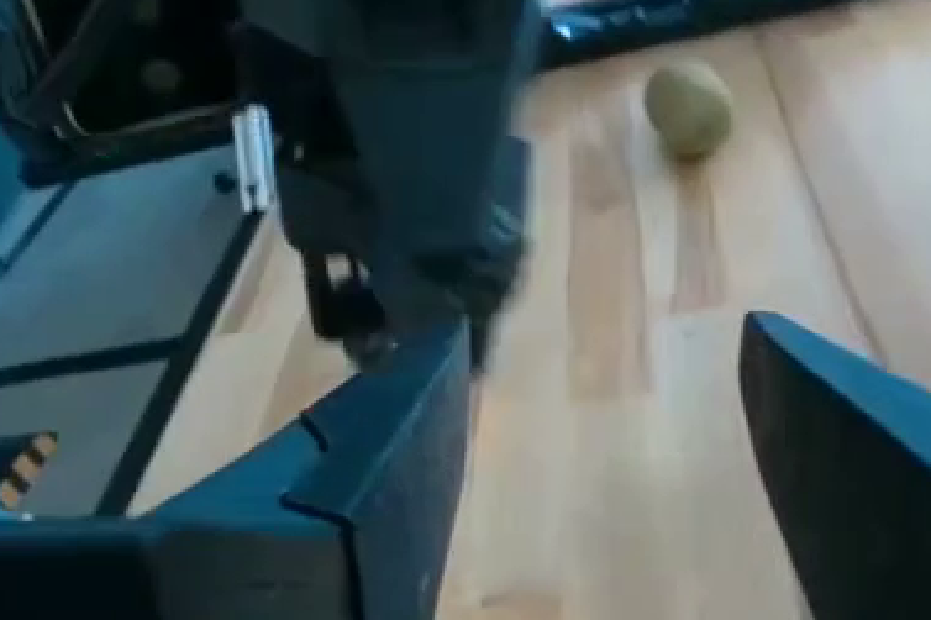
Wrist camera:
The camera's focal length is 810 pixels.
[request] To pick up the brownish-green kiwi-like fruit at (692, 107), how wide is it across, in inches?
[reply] 1.9
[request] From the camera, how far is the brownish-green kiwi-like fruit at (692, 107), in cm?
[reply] 48.8
